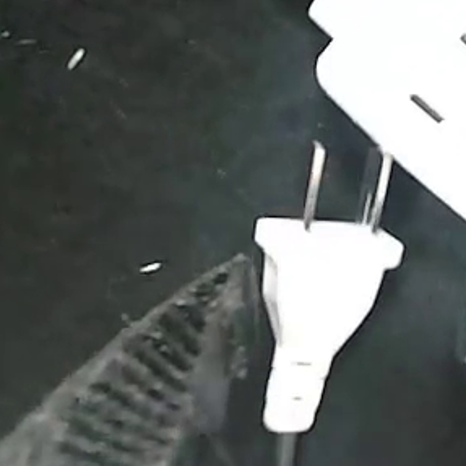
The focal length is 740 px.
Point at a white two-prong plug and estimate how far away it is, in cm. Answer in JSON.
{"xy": [327, 267], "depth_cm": 12.4}
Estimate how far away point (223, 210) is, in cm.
13.7
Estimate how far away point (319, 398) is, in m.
0.138
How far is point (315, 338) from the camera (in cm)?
12.5
